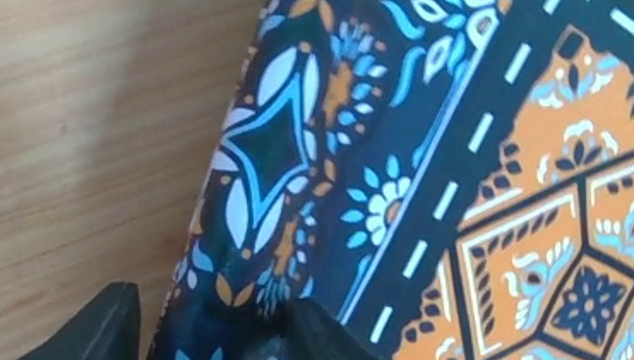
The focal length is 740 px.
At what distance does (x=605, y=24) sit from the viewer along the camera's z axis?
170 millimetres

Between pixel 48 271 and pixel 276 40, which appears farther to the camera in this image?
pixel 48 271

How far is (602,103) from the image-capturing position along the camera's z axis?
0.582 feet

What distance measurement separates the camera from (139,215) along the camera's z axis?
16.0 cm

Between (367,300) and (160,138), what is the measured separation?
0.06 meters

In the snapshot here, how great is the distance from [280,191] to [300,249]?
0.02 metres

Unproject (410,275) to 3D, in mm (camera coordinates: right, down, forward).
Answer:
(20, 21, 166)

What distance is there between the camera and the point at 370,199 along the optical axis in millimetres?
155

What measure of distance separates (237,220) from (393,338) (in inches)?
2.40

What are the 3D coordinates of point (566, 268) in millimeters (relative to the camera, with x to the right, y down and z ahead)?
(60, 22, 189)

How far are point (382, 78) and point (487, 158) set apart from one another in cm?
3.5

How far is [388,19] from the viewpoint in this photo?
0.14 metres

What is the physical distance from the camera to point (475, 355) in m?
0.18

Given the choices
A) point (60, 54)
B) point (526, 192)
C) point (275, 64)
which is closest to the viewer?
point (275, 64)

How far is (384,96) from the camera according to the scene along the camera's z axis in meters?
0.15

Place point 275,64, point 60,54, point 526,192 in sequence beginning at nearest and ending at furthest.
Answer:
point 275,64
point 60,54
point 526,192

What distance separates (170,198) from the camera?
0.16 m

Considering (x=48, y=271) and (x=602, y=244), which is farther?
(x=602, y=244)

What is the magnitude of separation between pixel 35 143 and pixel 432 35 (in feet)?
0.27

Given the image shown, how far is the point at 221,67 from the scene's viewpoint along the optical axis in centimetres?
16.5

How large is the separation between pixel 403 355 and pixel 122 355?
76 mm

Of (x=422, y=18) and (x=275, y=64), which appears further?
(x=422, y=18)

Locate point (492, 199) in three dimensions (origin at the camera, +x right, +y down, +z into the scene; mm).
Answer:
(38, 5, 172)
